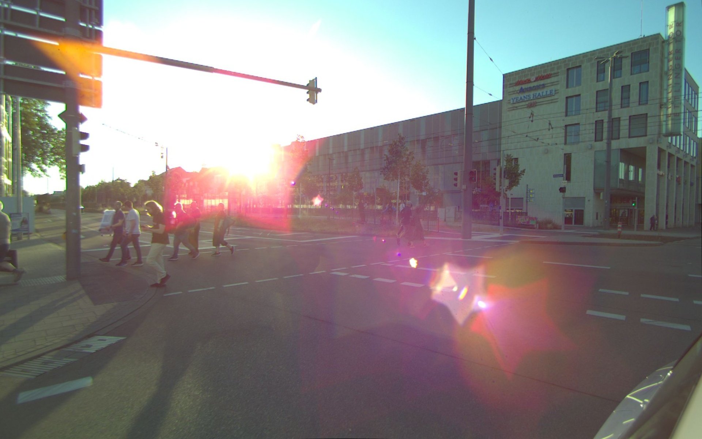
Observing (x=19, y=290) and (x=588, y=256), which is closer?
(x=19, y=290)

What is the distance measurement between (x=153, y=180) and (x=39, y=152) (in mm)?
15177

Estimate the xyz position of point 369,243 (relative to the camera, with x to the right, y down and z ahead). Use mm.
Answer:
(983, 1120, 15082)

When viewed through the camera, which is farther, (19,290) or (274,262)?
(274,262)

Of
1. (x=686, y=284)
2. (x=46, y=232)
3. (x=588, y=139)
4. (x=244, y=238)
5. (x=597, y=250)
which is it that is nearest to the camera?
(x=686, y=284)

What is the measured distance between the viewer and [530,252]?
1189 centimetres

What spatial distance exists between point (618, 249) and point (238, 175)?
100 ft

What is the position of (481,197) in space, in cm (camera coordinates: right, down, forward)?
(2064, -271, 5533)

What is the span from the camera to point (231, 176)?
35300 millimetres

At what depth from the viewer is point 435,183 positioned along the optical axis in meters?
61.6

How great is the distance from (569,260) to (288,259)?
8028 millimetres

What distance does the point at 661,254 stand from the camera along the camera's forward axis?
11.6m

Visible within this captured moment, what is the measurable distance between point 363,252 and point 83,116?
8519 millimetres

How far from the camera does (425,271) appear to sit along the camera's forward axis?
28.3 ft

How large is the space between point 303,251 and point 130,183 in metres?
73.8

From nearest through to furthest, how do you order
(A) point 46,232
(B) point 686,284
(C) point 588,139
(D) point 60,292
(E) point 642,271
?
1. (D) point 60,292
2. (B) point 686,284
3. (E) point 642,271
4. (A) point 46,232
5. (C) point 588,139

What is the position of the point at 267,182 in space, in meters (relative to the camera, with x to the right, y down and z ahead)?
(-13.17, -5.23, 60.64)

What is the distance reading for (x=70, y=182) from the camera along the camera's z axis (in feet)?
27.0

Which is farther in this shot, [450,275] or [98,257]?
[98,257]

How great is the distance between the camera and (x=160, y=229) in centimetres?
716

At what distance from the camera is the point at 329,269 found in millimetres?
9091

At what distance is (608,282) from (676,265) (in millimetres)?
3814

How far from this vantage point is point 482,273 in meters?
8.36
